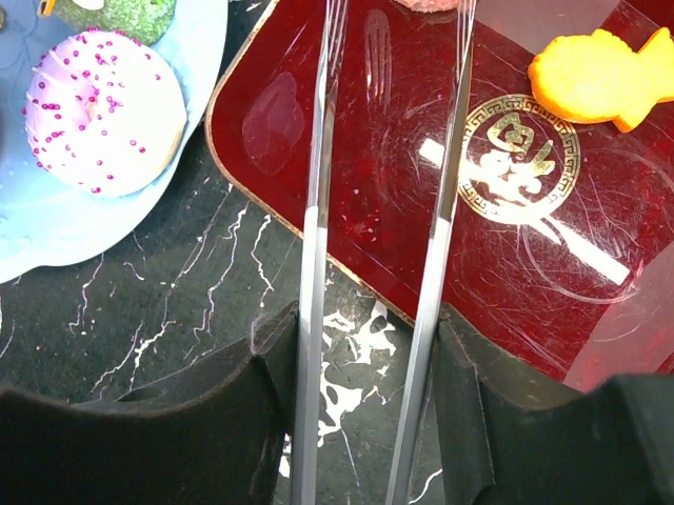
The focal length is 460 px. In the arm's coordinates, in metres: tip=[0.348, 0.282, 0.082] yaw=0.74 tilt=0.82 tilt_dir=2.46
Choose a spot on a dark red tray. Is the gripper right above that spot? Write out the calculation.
Dark red tray: at (634, 260)
Where the gripper would land: (393, 286)
Offset right in the image ~ 0.106 m
Offset up in the image ~ 0.013 m
Image right, in the arm's axes = (cos(yaw), sin(yaw)) = (cos(0.74), sin(0.74)) = (0.738, 0.674)
Image up, in the arm's axes = (-sin(yaw), cos(yaw)) = (-0.674, 0.738)
Move = offset right * image right + offset up * image up = 0.106 * (0.738, 0.674) + 0.013 * (-0.674, 0.738) = (0.069, 0.081) m
Goal = tip + move = (0.348, 0.282) + (0.069, 0.081) = (0.417, 0.363) m
Length of the move = sqrt(0.069**2 + 0.081**2) = 0.106 m
Lined up (within 0.02 m)? 0.106 >= 0.02, so no
